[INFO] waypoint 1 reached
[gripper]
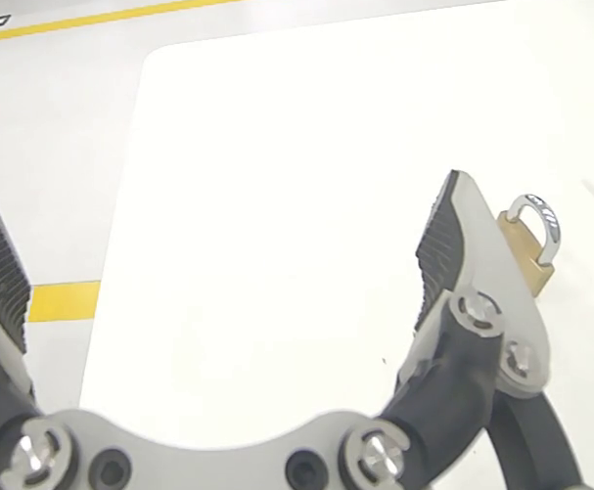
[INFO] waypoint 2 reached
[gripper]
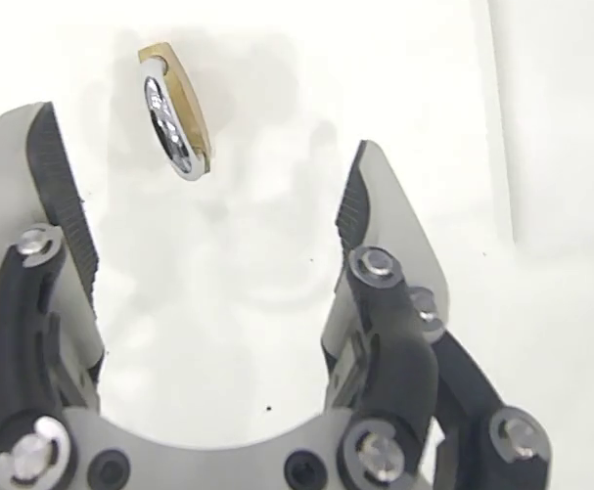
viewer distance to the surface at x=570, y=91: 8 in
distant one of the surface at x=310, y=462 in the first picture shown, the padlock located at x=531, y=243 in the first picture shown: the padlock located at x=531, y=243 in the first picture shown
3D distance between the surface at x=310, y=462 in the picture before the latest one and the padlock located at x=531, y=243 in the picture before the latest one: 11 in
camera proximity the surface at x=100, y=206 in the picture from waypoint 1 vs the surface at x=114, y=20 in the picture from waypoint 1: the surface at x=100, y=206 in the picture from waypoint 1
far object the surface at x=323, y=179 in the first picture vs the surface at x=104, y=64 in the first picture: the surface at x=104, y=64 in the first picture
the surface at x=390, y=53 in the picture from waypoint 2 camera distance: 7 in
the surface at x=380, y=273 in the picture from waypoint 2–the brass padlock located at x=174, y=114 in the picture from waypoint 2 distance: 3 in
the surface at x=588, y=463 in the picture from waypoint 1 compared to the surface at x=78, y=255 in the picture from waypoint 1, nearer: the surface at x=588, y=463 in the picture from waypoint 1
